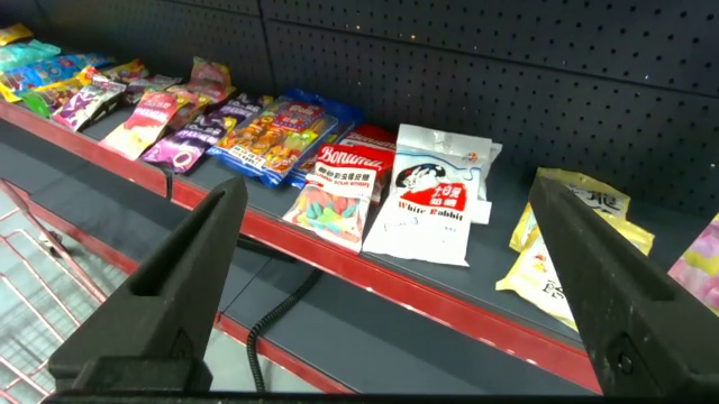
1. Is pixel (487, 134) nearer the camera than pixel (539, 61) is? True or false?
false
2. Which has the larger depth value, pixel (127, 203) or pixel (403, 271)?
My answer is pixel (127, 203).
3. What distance is pixel (378, 187) from the camera at?
0.548m from the camera.
4. I'd like the distance from the camera to pixel (308, 231).
Maybe 0.524m.
5. Distance of pixel (376, 267) from the lens?
Its depth is about 0.489m.
